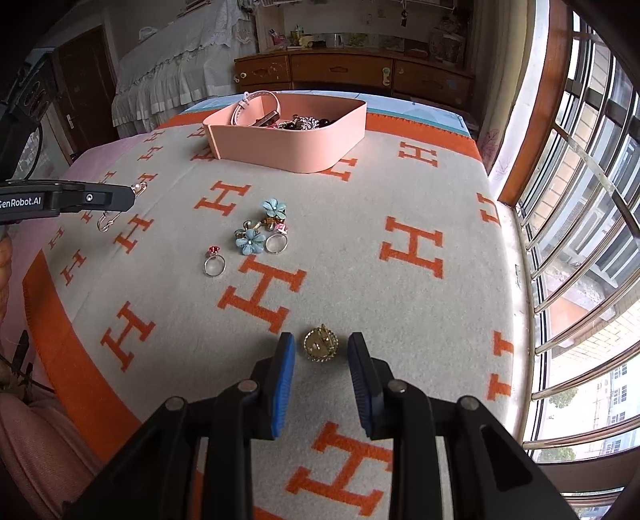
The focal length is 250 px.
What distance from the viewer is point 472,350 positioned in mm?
121

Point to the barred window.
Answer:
(580, 208)

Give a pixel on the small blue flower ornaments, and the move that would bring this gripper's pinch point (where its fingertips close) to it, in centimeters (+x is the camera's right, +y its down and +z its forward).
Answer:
(251, 242), offset (-4.9, -5.9, 3.4)

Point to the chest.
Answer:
[351,71]

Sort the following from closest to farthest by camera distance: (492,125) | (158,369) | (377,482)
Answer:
(377,482), (158,369), (492,125)

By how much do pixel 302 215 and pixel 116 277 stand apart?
0.591ft

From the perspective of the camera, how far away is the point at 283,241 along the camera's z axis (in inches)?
6.80

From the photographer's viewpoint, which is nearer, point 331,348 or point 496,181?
point 331,348

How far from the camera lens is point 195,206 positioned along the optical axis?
207 millimetres

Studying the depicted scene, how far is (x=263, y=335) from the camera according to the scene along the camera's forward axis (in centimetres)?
13.5

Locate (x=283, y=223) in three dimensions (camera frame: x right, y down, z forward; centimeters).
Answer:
(-2.9, -4.0, 18.4)

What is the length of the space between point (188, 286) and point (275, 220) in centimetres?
8.0

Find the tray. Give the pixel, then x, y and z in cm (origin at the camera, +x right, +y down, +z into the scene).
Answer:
(291, 148), at (-2.7, -11.6, 20.2)

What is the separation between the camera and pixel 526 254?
0.572 meters

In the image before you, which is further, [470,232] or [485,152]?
[485,152]

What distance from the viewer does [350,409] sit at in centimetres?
11.0

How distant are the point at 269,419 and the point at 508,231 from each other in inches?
35.62

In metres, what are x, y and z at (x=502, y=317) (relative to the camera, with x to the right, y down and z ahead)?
(0.122, 0.028, 0.130)

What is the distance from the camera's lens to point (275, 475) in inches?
3.57

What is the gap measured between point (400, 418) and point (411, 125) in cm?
37.0

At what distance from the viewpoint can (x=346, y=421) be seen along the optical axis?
0.350ft
